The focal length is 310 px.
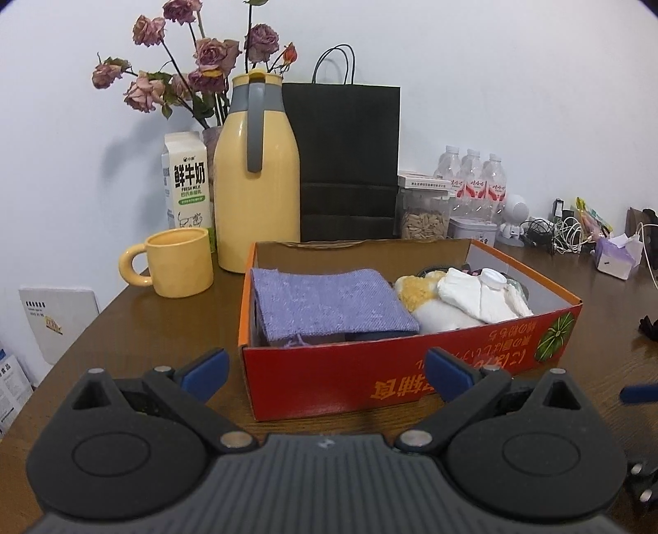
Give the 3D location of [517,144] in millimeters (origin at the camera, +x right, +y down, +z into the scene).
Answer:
(512, -348, 656)

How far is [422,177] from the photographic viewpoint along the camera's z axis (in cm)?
54.7

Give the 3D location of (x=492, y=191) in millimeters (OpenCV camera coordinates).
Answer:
(400, -202, 649)

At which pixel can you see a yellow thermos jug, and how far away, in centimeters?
(257, 177), 40.8 centimeters

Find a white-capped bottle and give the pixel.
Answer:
(494, 279)

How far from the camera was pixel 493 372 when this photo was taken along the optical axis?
8.9 centimetres

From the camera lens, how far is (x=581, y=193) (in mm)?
716

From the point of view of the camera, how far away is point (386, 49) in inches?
21.80

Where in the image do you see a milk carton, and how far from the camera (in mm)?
(187, 181), 482 mm

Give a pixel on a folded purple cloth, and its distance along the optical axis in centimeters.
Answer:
(329, 304), 26.3 centimeters

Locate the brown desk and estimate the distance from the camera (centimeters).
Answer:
(123, 321), 32.2 centimeters

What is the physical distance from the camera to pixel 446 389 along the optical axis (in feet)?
0.376

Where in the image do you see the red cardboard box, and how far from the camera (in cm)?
(411, 370), 20.6 cm

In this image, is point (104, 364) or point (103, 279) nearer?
point (104, 364)

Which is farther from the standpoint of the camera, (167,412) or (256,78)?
(256,78)

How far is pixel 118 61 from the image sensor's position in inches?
14.79

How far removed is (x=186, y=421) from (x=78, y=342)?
0.332 meters

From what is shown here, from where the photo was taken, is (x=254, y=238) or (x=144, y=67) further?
(x=144, y=67)

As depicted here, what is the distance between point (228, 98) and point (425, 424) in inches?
24.45

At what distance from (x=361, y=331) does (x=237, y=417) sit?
0.392 feet

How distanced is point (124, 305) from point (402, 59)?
2.407 feet

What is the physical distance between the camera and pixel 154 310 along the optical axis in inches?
13.79

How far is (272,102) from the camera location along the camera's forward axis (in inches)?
15.77
